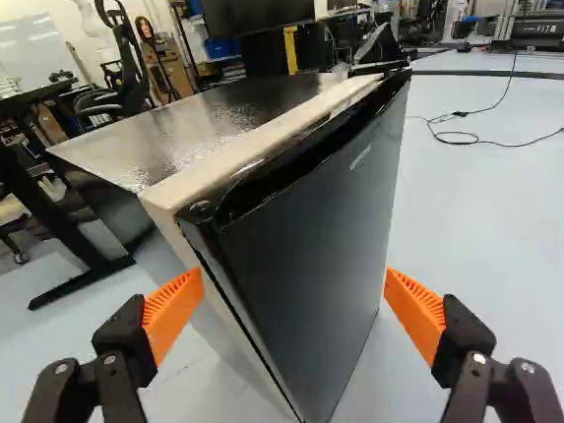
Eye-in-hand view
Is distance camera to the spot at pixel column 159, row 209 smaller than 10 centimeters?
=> no
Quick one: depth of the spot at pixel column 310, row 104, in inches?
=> 12.8 inches
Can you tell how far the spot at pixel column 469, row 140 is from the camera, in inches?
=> 70.4 inches
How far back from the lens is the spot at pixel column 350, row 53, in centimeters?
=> 503.2 centimeters
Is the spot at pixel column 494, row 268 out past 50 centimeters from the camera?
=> yes
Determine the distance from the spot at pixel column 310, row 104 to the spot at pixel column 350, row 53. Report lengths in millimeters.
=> 5882 millimeters
